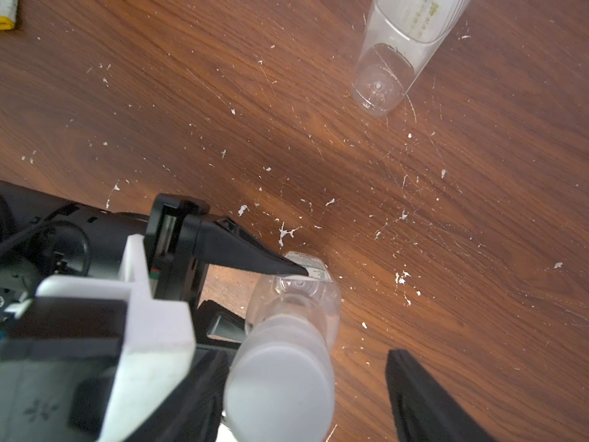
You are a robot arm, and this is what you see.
the point at <342, 153> range from camera ... 30.8 centimeters
depth of the point at <362, 139> ... 30.9 centimeters
camera range to the cap at <278, 383> ... 8.3 centimeters
